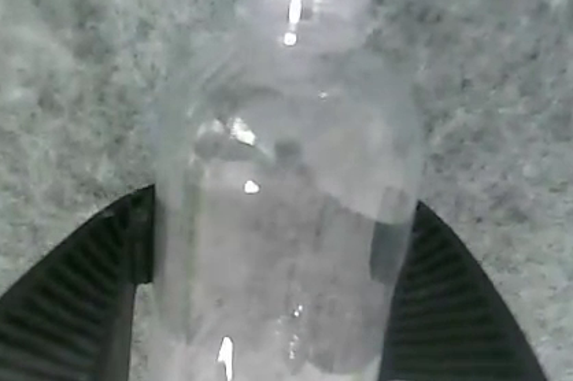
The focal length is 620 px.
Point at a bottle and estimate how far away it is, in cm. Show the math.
Pixel: (289, 151)
Edges: (158, 180), (417, 190)
Apparent size = sqrt((417 - 158)^2 + (190 - 180)^2) = 259 px
Real size ≈ 5.5 cm
Depth = focal length * real size / apparent size = 620 * 5.5 / 259 = 13.2 cm
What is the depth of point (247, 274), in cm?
13.2
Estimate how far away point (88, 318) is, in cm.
9.3
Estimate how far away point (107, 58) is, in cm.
12.4
